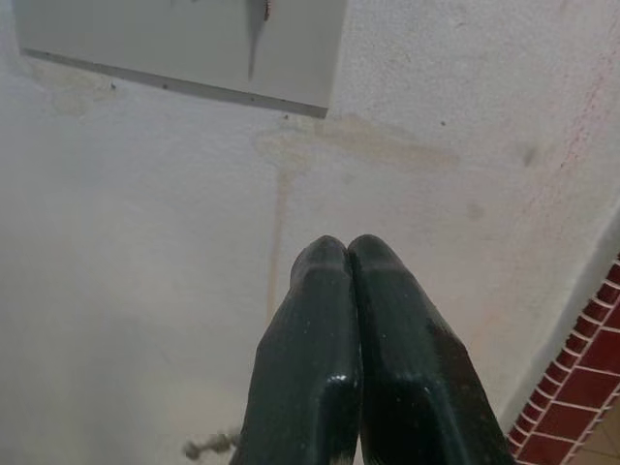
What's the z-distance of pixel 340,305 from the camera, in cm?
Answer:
~6.6 cm
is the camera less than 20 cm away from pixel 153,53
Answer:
no
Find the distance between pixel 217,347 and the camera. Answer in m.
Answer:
~0.505 m
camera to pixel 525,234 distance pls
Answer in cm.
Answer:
~36.9 cm
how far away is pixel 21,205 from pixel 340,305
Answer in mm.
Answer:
~523 mm
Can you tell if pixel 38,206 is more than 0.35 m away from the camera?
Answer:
yes
